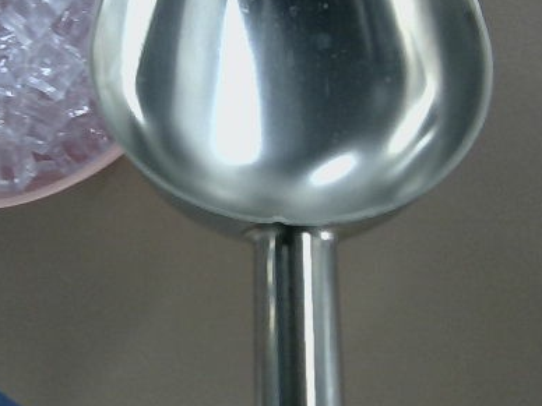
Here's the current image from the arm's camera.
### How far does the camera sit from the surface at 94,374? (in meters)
0.372 m, roughly.

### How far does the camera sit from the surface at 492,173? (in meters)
0.365 m, roughly.

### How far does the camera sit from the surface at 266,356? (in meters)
0.110 m, roughly.

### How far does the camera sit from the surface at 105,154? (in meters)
0.300 m, roughly.

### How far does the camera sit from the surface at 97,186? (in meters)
0.374 m, roughly.

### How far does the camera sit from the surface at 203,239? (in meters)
0.371 m, roughly.

